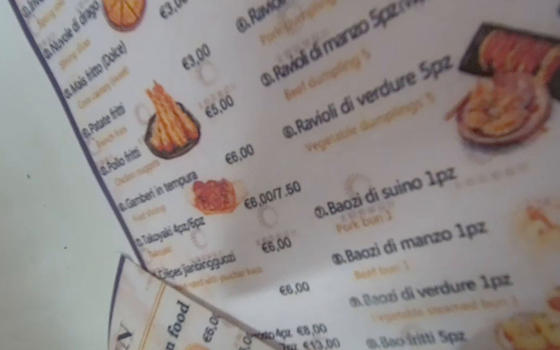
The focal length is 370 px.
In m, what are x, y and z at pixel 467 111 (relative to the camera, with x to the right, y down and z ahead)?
(0.035, -0.011, 0.068)

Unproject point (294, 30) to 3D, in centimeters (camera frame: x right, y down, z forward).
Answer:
(0.3, -2.8, 8.0)

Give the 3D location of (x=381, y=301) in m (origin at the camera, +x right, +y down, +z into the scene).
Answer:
(0.025, 0.029, 0.089)

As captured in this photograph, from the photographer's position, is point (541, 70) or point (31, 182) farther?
point (31, 182)

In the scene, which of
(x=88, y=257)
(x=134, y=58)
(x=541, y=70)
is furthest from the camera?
(x=88, y=257)

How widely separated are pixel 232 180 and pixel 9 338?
0.12 meters

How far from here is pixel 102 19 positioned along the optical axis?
4.23 inches

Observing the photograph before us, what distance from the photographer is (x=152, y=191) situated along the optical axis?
11.9 centimetres

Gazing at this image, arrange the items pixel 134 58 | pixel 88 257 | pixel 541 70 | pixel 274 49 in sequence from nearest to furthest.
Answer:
1. pixel 541 70
2. pixel 274 49
3. pixel 134 58
4. pixel 88 257

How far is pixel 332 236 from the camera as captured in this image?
91 millimetres

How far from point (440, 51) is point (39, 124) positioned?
0.438 ft

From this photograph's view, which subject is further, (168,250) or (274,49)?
(168,250)

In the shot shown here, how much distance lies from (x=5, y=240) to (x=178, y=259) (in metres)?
0.09

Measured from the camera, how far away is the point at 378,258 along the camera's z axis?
8.6 centimetres

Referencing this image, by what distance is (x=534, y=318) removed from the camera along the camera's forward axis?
0.07 m

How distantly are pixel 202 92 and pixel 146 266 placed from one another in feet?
0.21

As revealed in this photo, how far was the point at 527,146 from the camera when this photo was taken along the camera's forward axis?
65 millimetres

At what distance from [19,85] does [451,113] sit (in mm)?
140

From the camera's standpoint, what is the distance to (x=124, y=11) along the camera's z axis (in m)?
0.10

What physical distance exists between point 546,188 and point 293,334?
7.4 cm

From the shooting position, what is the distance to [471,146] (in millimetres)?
70

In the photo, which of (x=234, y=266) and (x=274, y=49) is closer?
(x=274, y=49)

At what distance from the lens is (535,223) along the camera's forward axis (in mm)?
68
